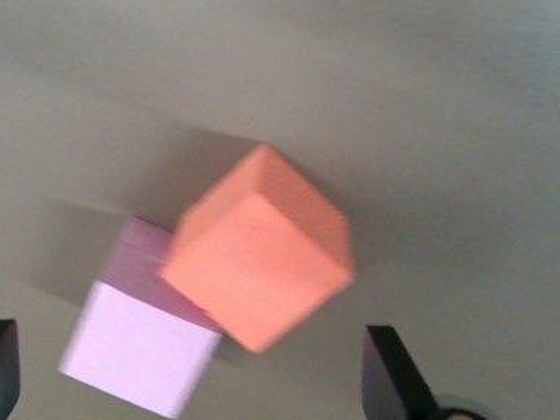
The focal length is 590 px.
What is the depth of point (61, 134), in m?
0.32
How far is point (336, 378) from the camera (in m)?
0.35
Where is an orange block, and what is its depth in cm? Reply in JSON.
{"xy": [262, 247], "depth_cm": 25.9}
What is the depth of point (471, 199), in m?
0.30
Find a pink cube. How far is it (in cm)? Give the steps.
Location: (141, 346)
Edges: (92, 292), (215, 345)
Size in pixels = √((215 - 92)² + (345 - 292)²) = 134 px
Physical size ≈ 6.3 cm
Distance from the camera = focal length · physical size / size in pixels = 590 · 6.3 / 134 = 27.7 cm
